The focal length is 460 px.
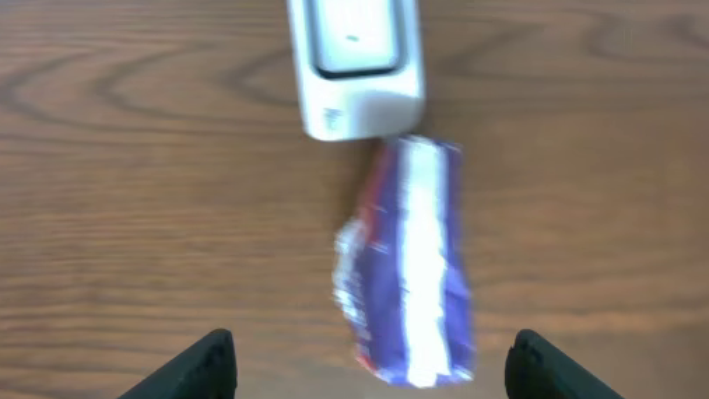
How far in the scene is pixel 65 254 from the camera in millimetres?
361

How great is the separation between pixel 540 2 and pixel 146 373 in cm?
46.9

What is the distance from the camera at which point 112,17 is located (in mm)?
416

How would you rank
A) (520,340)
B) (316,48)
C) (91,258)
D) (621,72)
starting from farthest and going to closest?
(621,72)
(91,258)
(316,48)
(520,340)

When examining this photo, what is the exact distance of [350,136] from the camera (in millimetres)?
377

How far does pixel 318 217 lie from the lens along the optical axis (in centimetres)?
37.0

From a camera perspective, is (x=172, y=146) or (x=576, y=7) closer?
(x=172, y=146)

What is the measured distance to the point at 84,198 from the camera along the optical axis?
0.373 metres

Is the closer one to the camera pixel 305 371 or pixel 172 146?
pixel 305 371

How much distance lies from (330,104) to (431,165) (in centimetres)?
11.8

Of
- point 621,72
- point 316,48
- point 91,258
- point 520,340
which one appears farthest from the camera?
point 621,72

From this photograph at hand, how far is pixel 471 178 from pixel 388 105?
0.100 metres

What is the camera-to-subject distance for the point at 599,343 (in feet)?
1.137

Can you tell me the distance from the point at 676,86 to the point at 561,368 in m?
0.445

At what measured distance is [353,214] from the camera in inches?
14.59

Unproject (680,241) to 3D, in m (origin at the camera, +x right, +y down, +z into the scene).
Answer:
(0.273, 0.035, 0.368)

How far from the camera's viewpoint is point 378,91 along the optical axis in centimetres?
33.1

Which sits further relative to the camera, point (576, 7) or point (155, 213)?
point (576, 7)

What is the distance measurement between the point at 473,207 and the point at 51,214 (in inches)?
13.45

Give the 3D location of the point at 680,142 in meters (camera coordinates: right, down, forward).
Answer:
(0.291, -0.051, 0.392)

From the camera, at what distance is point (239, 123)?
39.0cm

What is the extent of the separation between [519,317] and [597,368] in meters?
0.070

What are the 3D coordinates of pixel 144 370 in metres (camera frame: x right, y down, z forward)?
(-0.155, 0.126, 0.340)
